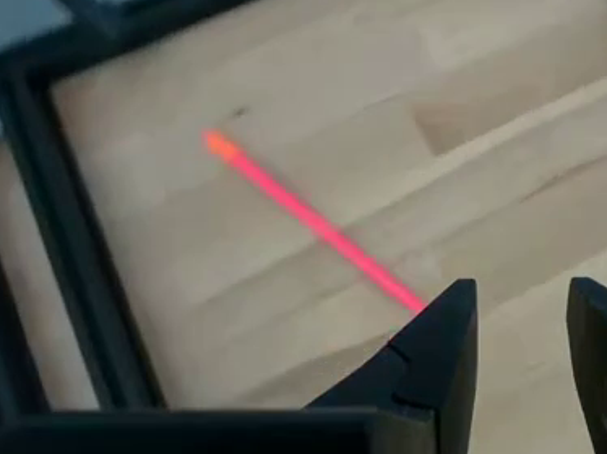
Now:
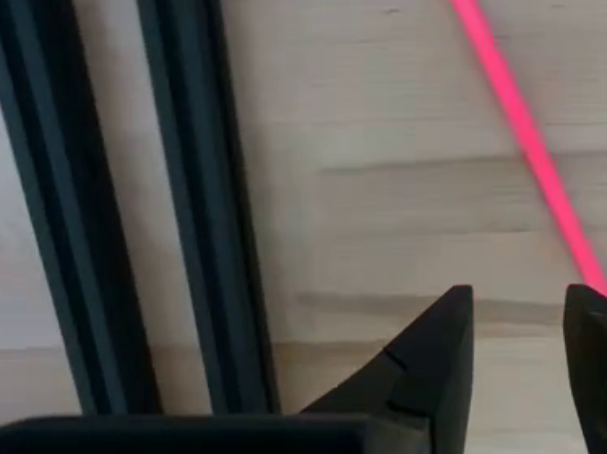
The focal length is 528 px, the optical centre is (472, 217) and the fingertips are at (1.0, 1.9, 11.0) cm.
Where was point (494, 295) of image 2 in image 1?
[342, 344]
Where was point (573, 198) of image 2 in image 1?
[367, 252]
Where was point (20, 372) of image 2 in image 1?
out of view
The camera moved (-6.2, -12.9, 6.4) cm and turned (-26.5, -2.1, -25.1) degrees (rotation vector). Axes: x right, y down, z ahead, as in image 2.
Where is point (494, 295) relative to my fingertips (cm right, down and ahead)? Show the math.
Match in image 1: (342, 344)
Lens distortion: small
Without the rotation = (342, 344) rotated by (26.5, 2.1, 25.1) degrees = (372, 38)
Shift in y = 38 - 295 = -257 px
Pixels from centre = 38 - 217 = -179 px
Depth = (focal length * move down - pixels from centre * move ahead) / shift = (528 * (-12.9) - (-179) * 6.4) / (-257) = (-6811.2 - (-1145.6)) / (-257) = -5665.6 / (-257) = 22.0 cm
Right of the camera = (x - centre x) * depth / focal length = (494 - 472) * 22.0 / 528 = 0.9 cm
Down from the camera = (y - centre y) * depth / focal length = (295 - 217) * 22.0 / 528 = 3.2 cm
From the fingertips = (right, down, depth) - fingertips = (0.9, 3.2, 22.0) - (1.0, 1.9, 11.0) = (-0.1, 1.3, 11.0) cm
Would the fingertips close on that exact spot? no
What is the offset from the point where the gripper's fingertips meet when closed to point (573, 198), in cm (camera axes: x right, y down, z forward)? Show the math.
Match in image 1: (367, 252)
Lens distortion: small
Without the rotation = (367, 252) rotated by (26.5, 2.1, 25.1) degrees = (429, -46)
Shift in y = -46 - 198 = -244 px
Pixels from centre = -46 - 217 = -263 px
Depth = (focal length * move down - pixels from centre * move ahead) / shift = (528 * (-12.9) - (-263) * 6.4) / (-244) = (-6811.2 - (-1683.2)) / (-244) = -5128 / (-244) = 21.0 cm
Right of the camera = (x - centre x) * depth / focal length = (573 - 472) * 21.0 / 528 = 4.0 cm
Down from the camera = (y - centre y) * depth / focal length = (198 - 217) * 21.0 / 528 = -0.8 cm
From the fingertips = (right, down, depth) - fingertips = (4.0, -0.8, 21.0) - (1.0, 1.9, 11.0) = (3.0, -2.7, 10.0) cm
Would the fingertips close on that exact spot? no
